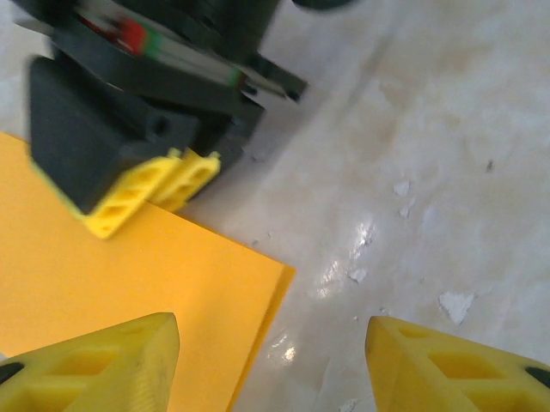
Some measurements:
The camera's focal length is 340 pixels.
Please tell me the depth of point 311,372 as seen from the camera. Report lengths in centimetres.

14.4 cm

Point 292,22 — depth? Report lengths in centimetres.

20.6 cm

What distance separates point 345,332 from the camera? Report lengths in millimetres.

148 mm

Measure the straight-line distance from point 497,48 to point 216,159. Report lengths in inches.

6.6 in

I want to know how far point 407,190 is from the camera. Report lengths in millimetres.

164 mm

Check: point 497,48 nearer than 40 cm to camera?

yes

